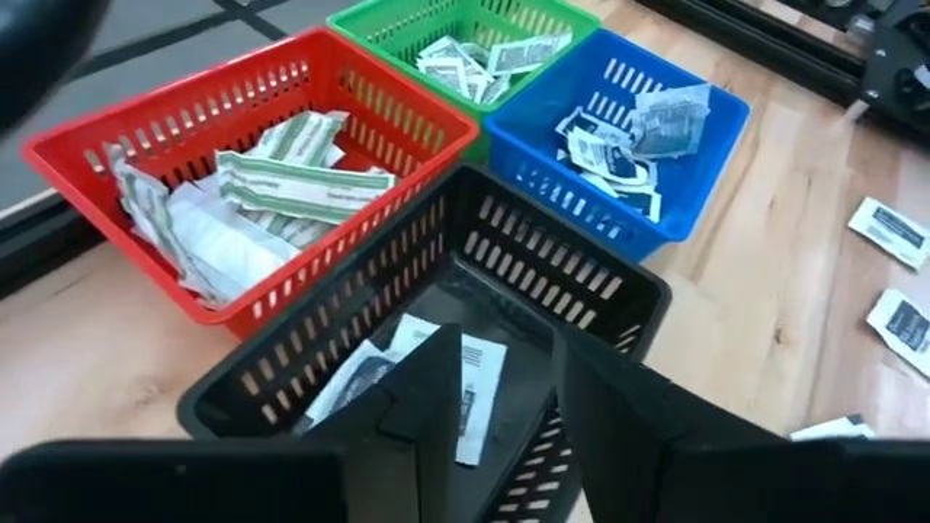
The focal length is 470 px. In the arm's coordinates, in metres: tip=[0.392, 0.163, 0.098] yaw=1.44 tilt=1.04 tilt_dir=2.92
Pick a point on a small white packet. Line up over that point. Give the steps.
Small white packet: pixel (898, 234)
Going straight down, the gripper lands at: (455, 475)
Offset right in the picture ≈ 0.324 m
Offset up in the picture ≈ 0.179 m
Picture right, in the arm's axes = (cos(yaw), sin(yaw)) = (cos(1.44), sin(1.44)) = (0.130, 0.991)
Picture up, in the arm's axes = (-sin(yaw), cos(yaw)) = (-0.991, 0.130)
Move = offset right × picture right + offset up × picture up = 0.324 × (0.130, 0.991) + 0.179 × (-0.991, 0.130) = (-0.135, 0.344) m
Target = tip + move = (0.392, 0.163) + (-0.135, 0.344) = (0.257, 0.507) m
Length of the move = √((-0.135)² + 0.344²) = 0.370 m
Lined up before moving (within 0.02 m)? 0.370 ≥ 0.02, so no
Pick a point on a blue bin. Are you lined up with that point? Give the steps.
Blue bin: pixel (596, 80)
Going straight down, the gripper lands at: (455, 475)
Offset right in the picture ≈ 0.091 m
Offset up in the picture ≈ 0.257 m
Picture right, in the arm's axes = (cos(yaw), sin(yaw)) = (cos(1.44), sin(1.44)) = (0.130, 0.991)
Picture up, in the arm's axes = (-sin(yaw), cos(yaw)) = (-0.991, 0.130)
Move = offset right × picture right + offset up × picture up = 0.091 × (0.130, 0.991) + 0.257 × (-0.991, 0.130) = (-0.243, 0.124) m
Target = tip + move = (0.392, 0.163) + (-0.243, 0.124) = (0.149, 0.287) m
Length of the move = √((-0.243)² + 0.124²) = 0.273 m
Lined up (within 0.02 m)? 0.273 ≥ 0.02, so no
